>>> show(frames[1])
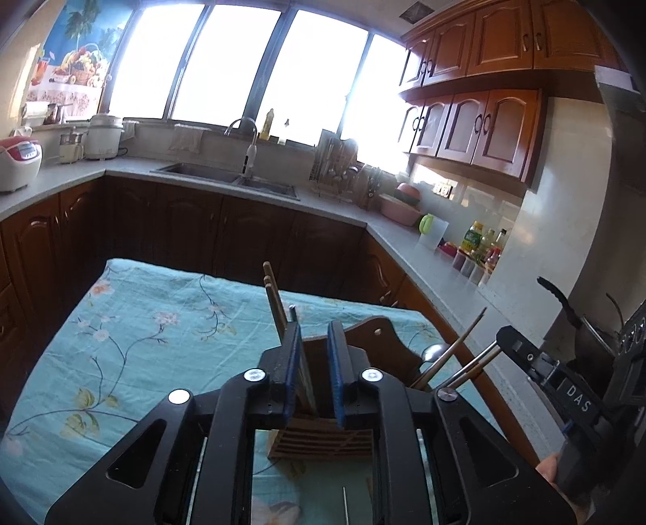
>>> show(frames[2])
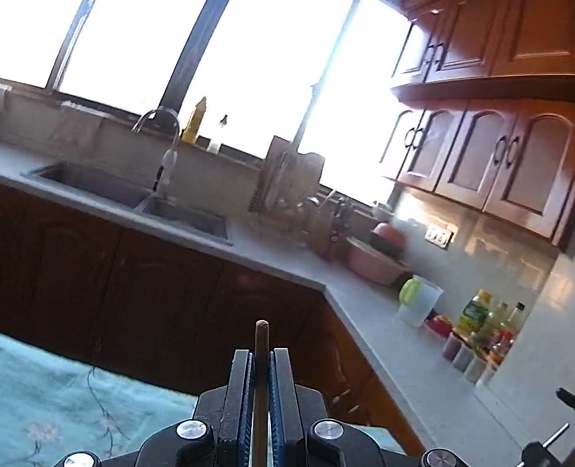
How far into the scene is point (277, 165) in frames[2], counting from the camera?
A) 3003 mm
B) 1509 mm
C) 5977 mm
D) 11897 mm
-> B
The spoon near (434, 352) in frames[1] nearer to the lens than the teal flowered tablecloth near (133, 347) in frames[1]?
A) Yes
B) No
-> A
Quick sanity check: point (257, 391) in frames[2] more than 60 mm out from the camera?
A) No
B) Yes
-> B
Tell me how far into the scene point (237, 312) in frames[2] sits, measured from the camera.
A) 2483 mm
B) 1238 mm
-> B
